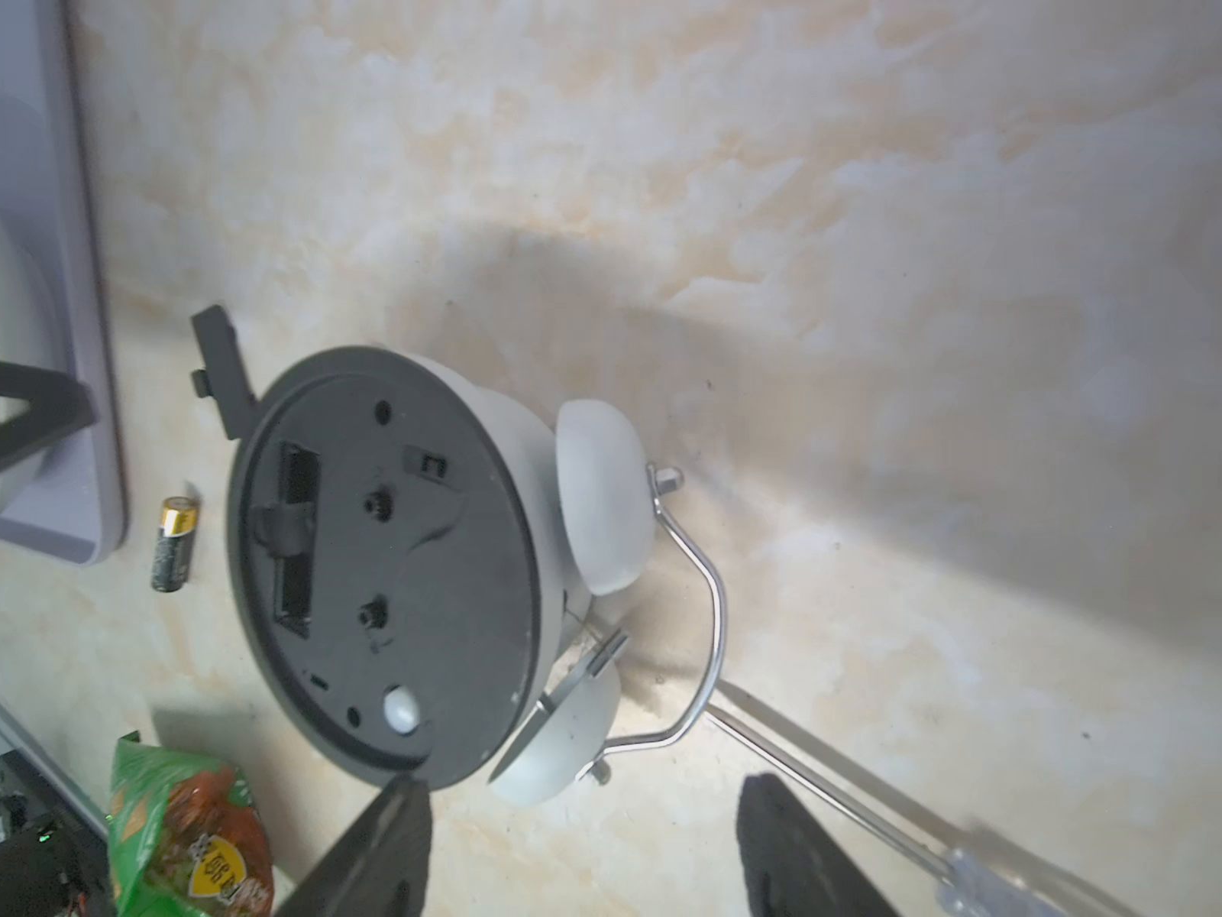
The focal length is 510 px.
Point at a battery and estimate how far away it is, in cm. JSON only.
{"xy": [181, 510], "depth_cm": 26.3}
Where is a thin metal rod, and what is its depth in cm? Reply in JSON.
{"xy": [725, 720], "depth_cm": 15.8}
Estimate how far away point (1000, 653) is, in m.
0.126
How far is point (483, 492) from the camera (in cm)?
12.0
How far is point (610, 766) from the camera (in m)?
0.179
